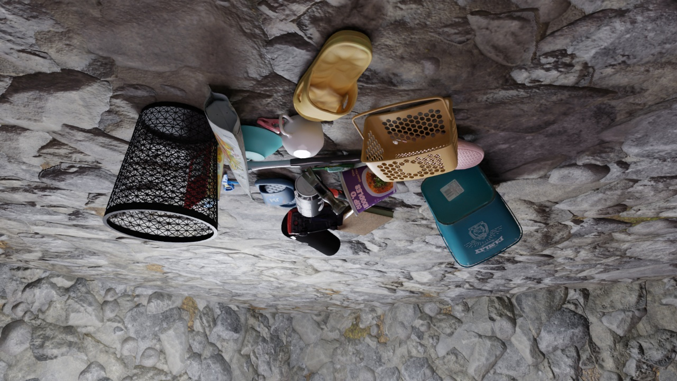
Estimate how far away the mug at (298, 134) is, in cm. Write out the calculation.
Opposite edges: (281, 136), (324, 136)
Real size parallel to the image plane ≈ 9.1 cm
Size in the image = 324 - 281 = 43 px
Focal length ≈ 490 px
Distance = focal length × real size / size in the image = 490 × 9.1 / 43 = 103.7 cm
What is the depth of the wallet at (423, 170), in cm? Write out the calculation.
Opposite edges: (405, 173), (439, 168)
Real size parallel to the image plane ≈ 8.5 cm
Size in the image = √((439 - 405)² + (173 - 168)²) = 34 px
Distance = focal length × real size / size in the image = 490 × 8.5 / 34 = 122.5 cm
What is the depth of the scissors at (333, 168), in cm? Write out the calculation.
Opposite edges: (312, 169), (355, 166)
Real size parallel to the image plane ≈ 10.6 cm
Size in the image = √((355 - 312)² + (169 - 166)²) = 43 px
Distance = focal length × real size / size in the image = 490 × 10.6 / 43 = 120.8 cm
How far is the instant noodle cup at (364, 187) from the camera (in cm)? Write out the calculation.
Opposite edges: (349, 204), (392, 182)
Real size parallel to the image plane ≈ 12.0 cm
Size in the image = √((392 - 349)² + (204 - 182)²) = 48 px
Distance = focal length × real size / size in the image = 490 × 12.0 / 48 = 122.5 cm
